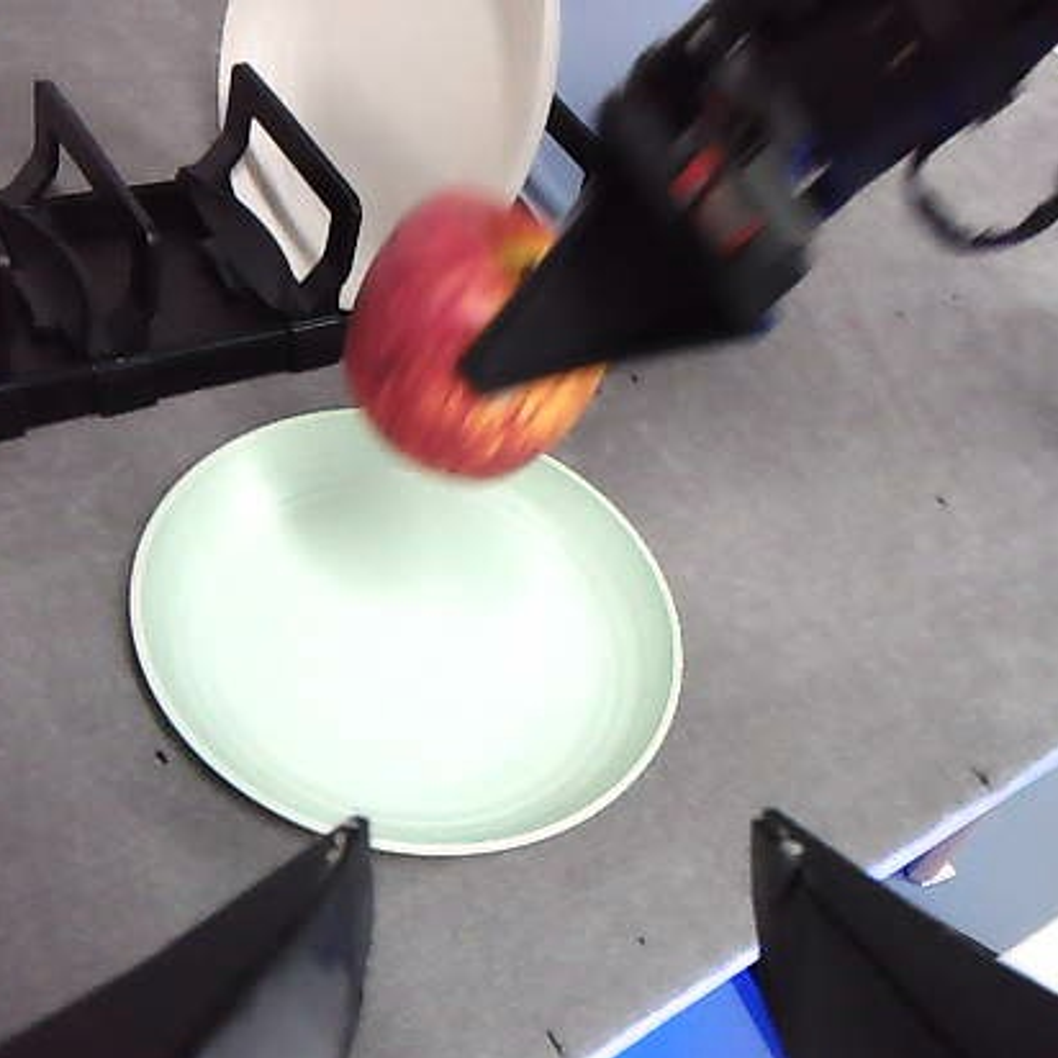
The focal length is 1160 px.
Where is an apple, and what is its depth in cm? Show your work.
Pixel: (455, 258)
Edge pixels: (413, 211), (512, 468)
Size in pixels = √((512 - 413)² + (468 - 211)²) = 275 px
Real size ≈ 7.2 cm
Depth = focal length · real size / size in pixels = 1160 · 7.2 / 275 = 30.4 cm
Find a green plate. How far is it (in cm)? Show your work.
Pixel: (381, 640)
Edge pixels: (134, 573), (673, 703)
Size in pixels = √((673 - 134)² + (703 - 573)²) = 554 px
Real size ≈ 19.6 cm
Depth = focal length · real size / size in pixels = 1160 · 19.6 / 554 = 41.0 cm
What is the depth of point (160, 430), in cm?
47.2
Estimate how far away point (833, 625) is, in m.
0.51
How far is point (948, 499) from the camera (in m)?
0.58
